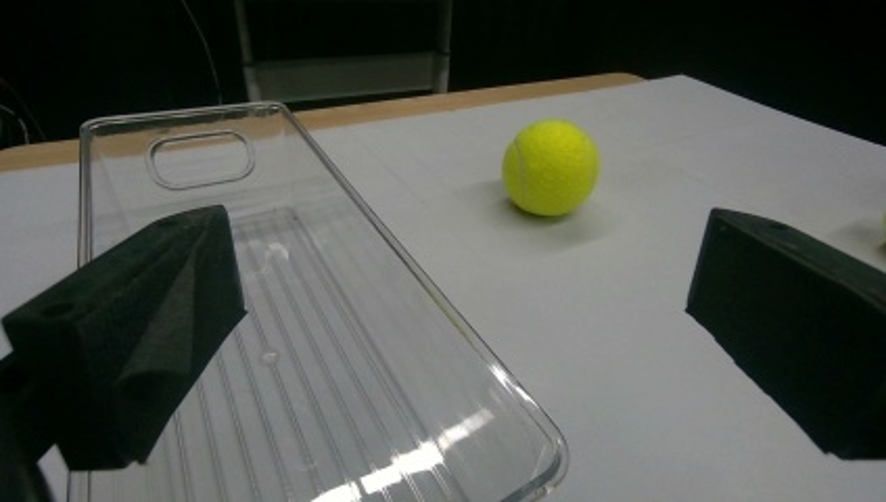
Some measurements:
width (the tennis ball at pixel (552, 157)): 6.4 centimeters
